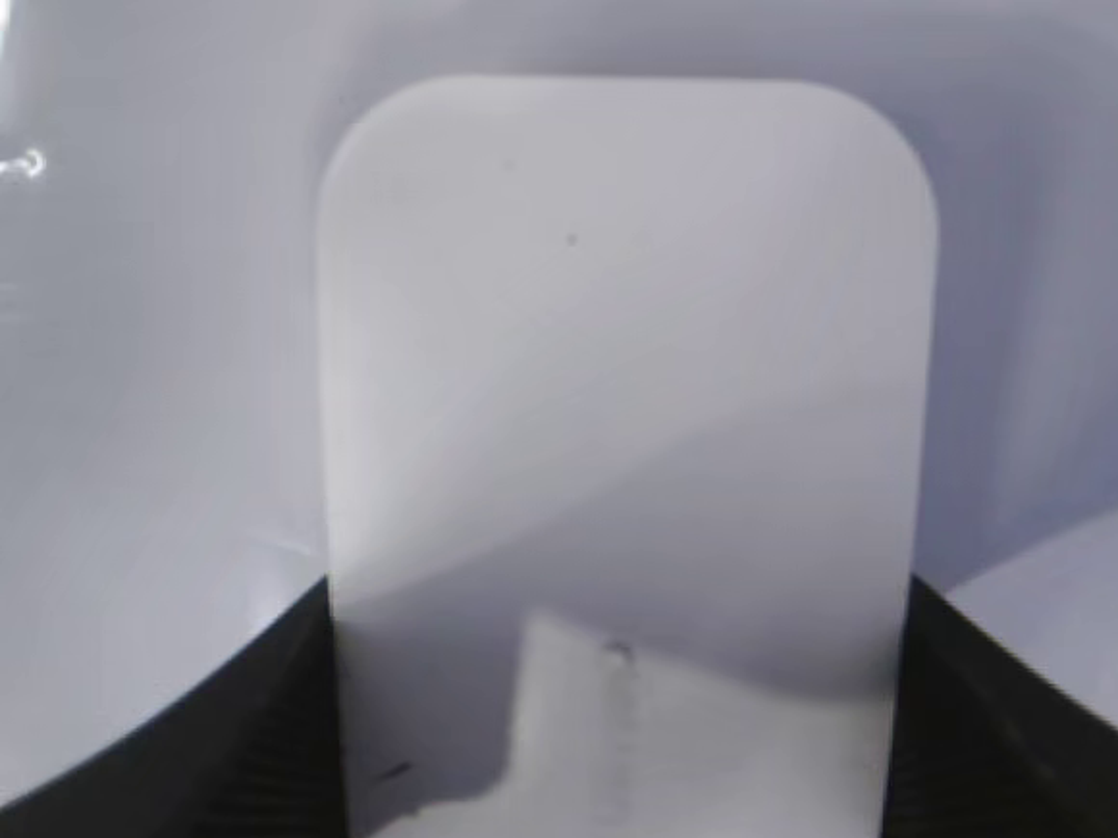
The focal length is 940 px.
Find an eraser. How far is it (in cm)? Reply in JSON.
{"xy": [627, 388], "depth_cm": 9.3}
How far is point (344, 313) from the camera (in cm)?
9.2
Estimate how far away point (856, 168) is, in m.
0.088
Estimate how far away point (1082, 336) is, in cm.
13.0
